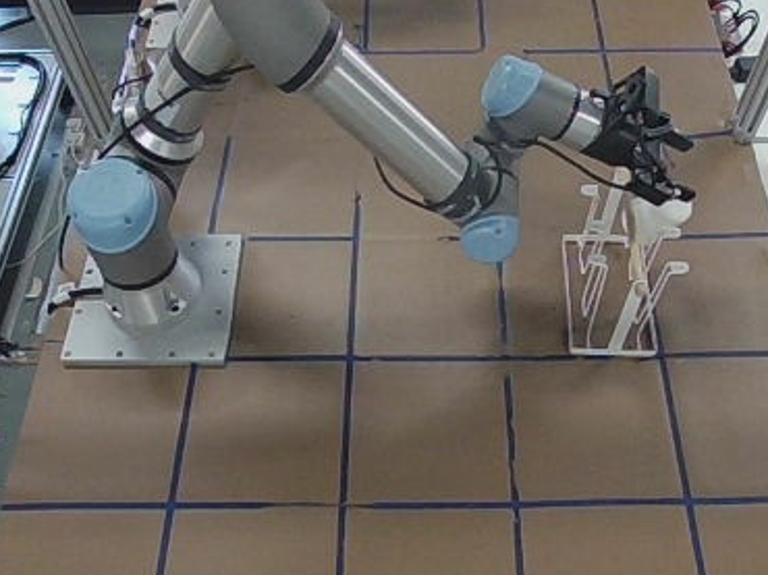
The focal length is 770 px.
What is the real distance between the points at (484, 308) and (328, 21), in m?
0.535
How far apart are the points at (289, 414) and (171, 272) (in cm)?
27.2
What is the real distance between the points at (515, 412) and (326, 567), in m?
0.353
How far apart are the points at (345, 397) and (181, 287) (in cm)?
30.3
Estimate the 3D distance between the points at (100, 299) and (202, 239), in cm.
19.4
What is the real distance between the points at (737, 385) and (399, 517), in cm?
54.6
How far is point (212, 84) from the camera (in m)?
0.984
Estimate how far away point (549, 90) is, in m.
0.974
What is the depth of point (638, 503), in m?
1.059
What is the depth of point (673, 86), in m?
1.490
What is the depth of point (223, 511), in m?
1.061
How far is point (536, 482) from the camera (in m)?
1.078
